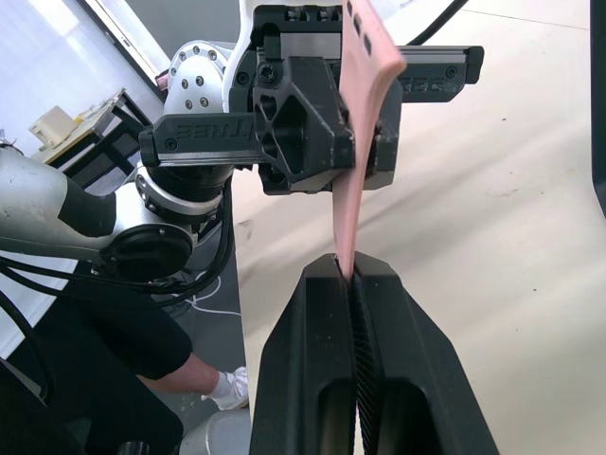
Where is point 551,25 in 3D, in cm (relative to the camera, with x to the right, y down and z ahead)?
(25.6, -20.6, 37.9)

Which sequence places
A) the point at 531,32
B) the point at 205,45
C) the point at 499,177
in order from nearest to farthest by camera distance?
the point at 205,45 < the point at 499,177 < the point at 531,32

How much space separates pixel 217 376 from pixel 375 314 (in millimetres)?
1032

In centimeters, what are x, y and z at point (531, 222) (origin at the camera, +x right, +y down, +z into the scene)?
(14.5, -0.2, 23.5)

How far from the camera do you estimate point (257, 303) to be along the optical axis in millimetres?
317

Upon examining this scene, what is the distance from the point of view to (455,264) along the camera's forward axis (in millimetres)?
242

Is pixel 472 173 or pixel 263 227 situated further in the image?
pixel 263 227

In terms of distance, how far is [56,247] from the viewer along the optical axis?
270 millimetres

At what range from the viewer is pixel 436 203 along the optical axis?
287 millimetres

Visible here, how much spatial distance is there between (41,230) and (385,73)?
0.919ft

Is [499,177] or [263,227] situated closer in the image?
[499,177]

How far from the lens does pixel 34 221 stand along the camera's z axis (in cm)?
25.3

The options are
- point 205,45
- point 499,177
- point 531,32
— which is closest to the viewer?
point 205,45

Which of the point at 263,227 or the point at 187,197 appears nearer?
the point at 187,197

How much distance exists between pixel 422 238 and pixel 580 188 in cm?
10.2

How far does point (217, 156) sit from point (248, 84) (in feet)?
0.109

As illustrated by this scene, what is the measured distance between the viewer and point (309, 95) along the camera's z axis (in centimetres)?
8.5

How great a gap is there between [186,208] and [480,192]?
0.717 ft

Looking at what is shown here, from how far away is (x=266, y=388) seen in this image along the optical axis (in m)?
0.061

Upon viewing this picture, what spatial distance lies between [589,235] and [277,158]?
0.200 metres

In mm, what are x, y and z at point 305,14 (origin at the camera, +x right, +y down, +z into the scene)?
(1, -73, 129)

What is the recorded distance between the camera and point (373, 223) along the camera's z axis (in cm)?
30.7

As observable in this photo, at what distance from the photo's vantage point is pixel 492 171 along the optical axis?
281 mm
